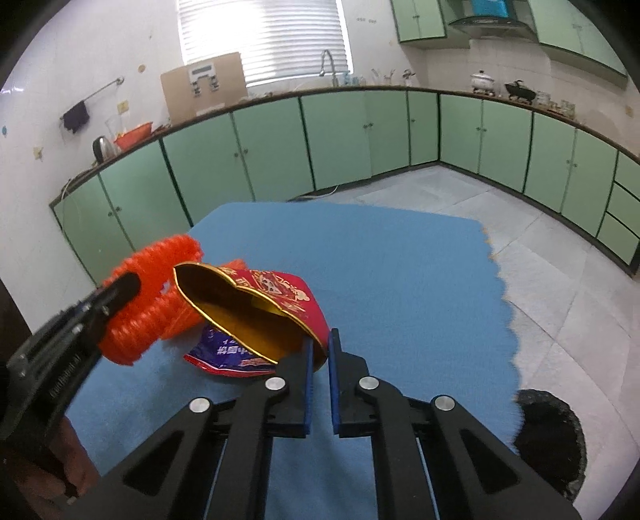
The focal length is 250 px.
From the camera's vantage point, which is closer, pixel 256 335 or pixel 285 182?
pixel 256 335

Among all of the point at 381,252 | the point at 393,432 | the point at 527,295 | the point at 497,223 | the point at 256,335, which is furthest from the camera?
the point at 497,223

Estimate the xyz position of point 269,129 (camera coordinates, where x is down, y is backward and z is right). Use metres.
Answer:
(-0.883, -1.303, -0.314)

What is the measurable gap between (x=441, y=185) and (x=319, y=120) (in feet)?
3.507

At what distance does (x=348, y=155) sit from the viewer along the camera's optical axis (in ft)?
5.362

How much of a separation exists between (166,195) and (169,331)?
1354mm

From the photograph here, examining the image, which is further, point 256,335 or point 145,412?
point 145,412

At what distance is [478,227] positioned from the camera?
0.322 m

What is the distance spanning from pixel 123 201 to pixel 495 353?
1.697 metres

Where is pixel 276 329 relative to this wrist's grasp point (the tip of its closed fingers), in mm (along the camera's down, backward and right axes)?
(-4, -8, -26)

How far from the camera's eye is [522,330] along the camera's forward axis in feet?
2.243

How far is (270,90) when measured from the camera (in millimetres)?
1535

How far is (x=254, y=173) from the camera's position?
4.685 ft

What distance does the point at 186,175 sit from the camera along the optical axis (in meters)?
1.219

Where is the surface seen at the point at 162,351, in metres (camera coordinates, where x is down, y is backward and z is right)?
(0.093, -0.237, -0.188)

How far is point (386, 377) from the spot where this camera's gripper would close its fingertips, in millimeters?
94

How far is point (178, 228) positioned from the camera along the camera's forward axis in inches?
53.74

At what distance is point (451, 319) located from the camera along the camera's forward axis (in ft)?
0.706

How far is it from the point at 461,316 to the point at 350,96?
1.706m

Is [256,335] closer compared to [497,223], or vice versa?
[256,335]

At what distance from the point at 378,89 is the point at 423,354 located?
1919 mm

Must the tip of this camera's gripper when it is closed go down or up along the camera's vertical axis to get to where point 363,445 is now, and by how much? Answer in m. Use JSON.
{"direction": "down", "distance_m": 0.092}

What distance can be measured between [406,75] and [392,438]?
2957mm

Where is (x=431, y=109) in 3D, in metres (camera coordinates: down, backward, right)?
(-1.494, -1.701, 1.012)

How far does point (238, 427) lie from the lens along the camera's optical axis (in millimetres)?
57

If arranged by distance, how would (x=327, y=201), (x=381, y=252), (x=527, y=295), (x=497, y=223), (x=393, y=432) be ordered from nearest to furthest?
(x=393, y=432), (x=381, y=252), (x=527, y=295), (x=497, y=223), (x=327, y=201)

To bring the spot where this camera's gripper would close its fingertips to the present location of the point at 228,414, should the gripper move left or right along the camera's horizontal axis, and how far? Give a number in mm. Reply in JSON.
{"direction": "left", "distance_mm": 32}
